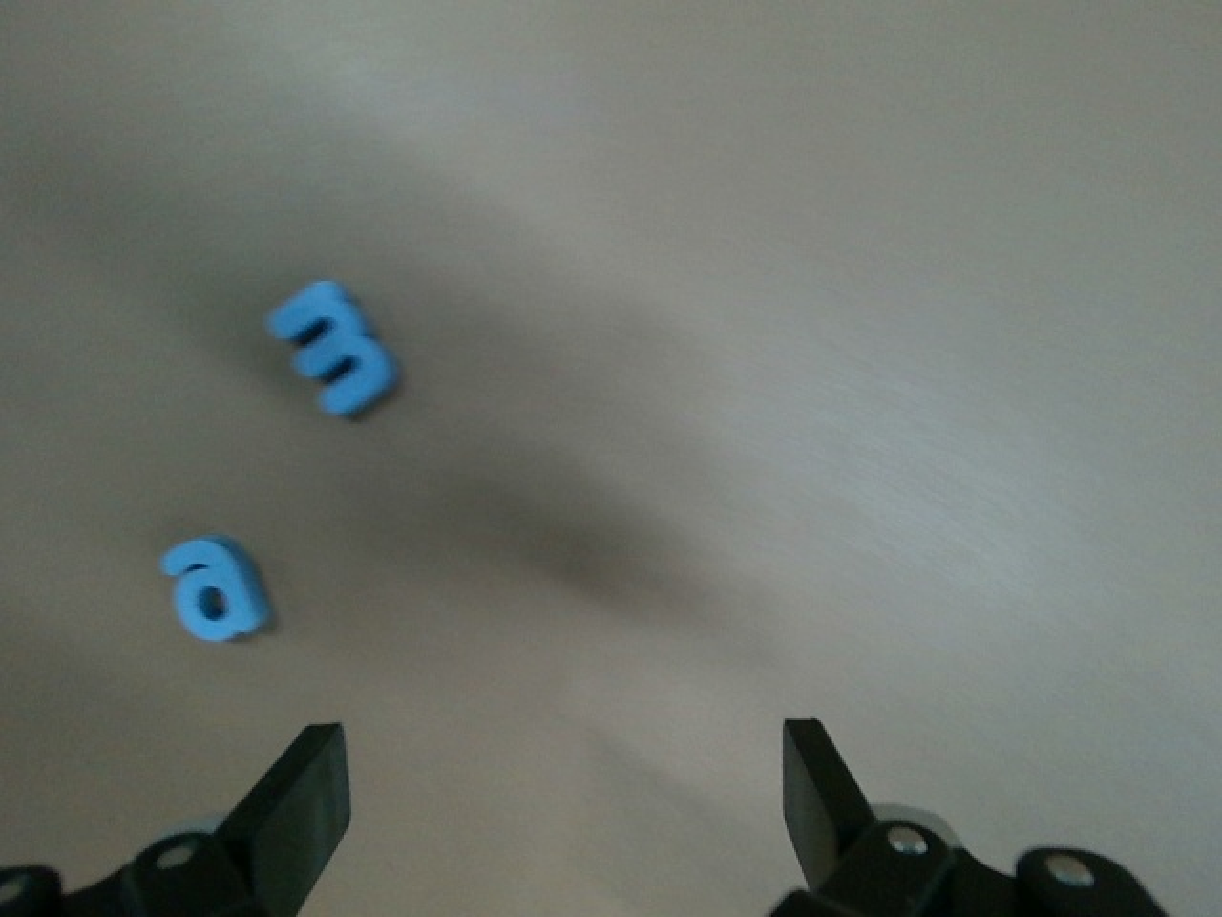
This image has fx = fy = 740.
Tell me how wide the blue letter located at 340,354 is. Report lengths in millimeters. 25
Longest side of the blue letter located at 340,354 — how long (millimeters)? 39
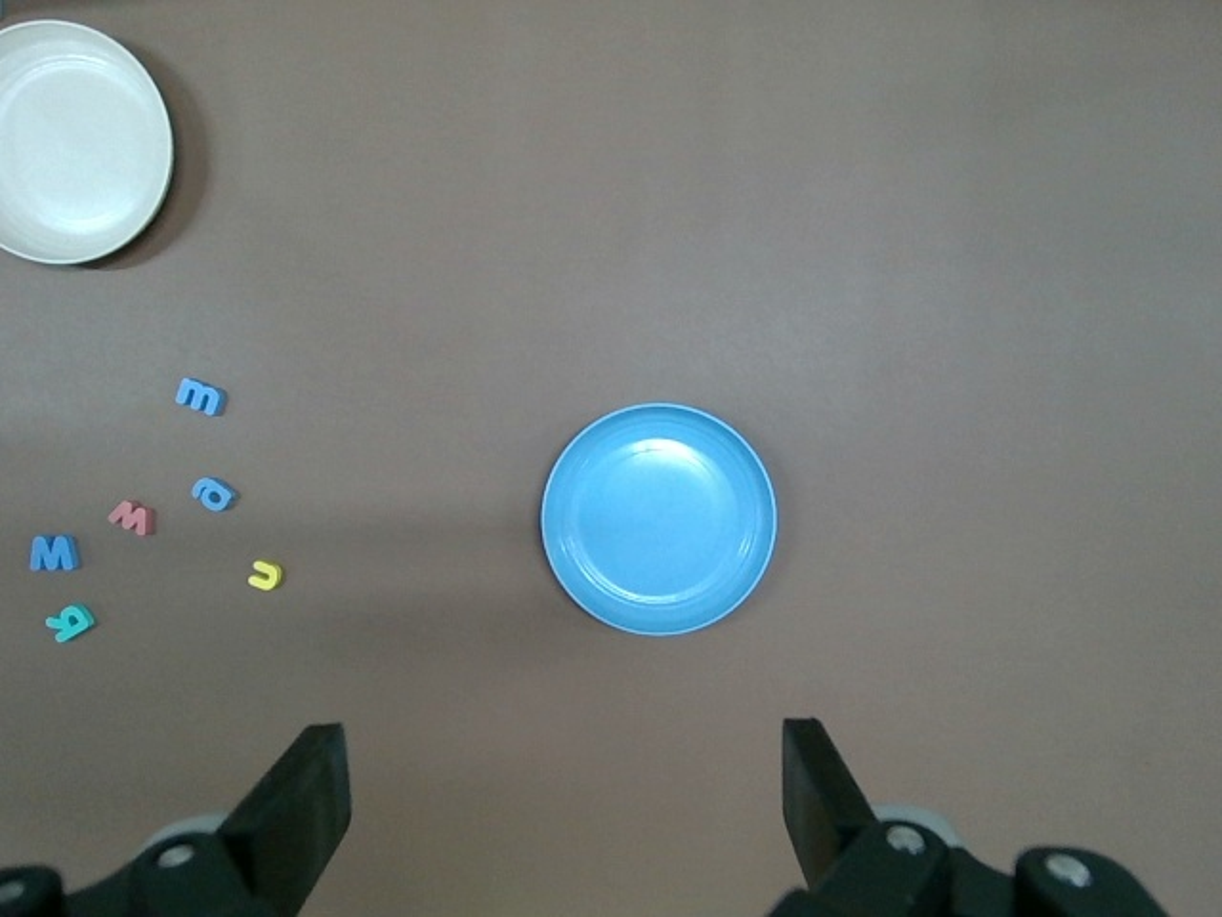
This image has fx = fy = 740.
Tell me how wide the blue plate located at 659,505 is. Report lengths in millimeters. 196
